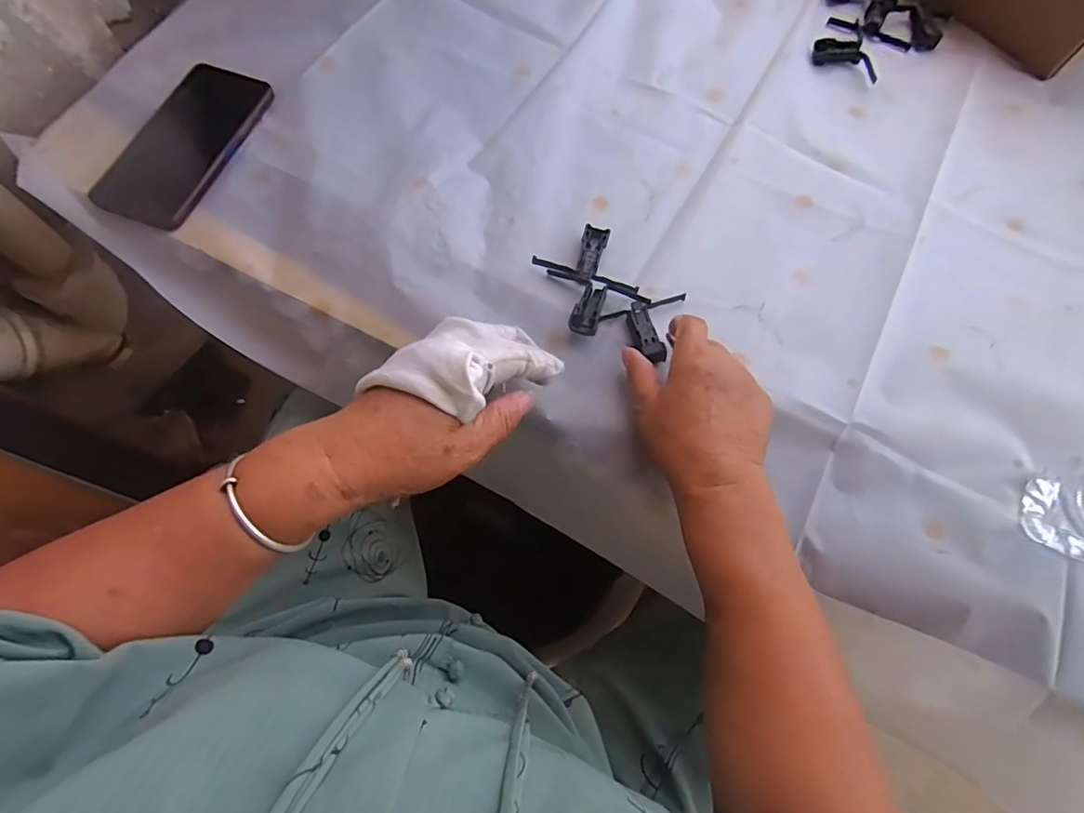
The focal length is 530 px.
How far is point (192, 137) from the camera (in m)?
0.45
